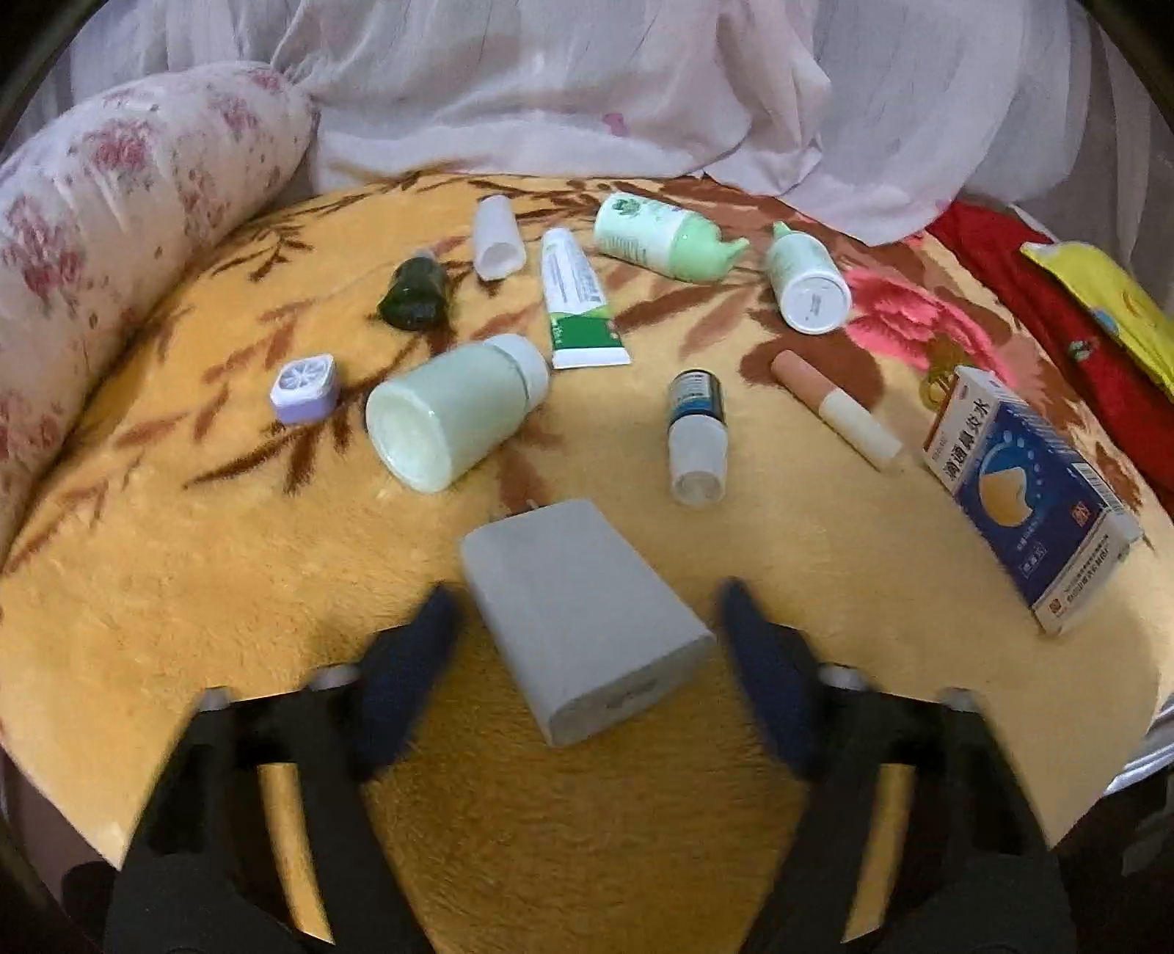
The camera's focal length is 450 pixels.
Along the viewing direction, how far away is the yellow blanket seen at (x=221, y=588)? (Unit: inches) 4.1 inches or so.
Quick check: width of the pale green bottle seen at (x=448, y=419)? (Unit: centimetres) Somewhere near 3.8 centimetres.
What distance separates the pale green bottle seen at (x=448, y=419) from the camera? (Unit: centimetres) 13.4 centimetres from the camera.
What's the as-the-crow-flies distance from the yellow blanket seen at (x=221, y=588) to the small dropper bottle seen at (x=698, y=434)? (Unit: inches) ~6.8 inches
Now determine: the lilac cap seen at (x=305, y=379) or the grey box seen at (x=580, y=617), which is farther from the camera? The lilac cap is the more distant one.
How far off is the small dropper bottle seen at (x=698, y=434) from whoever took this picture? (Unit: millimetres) It's 160 millimetres away.
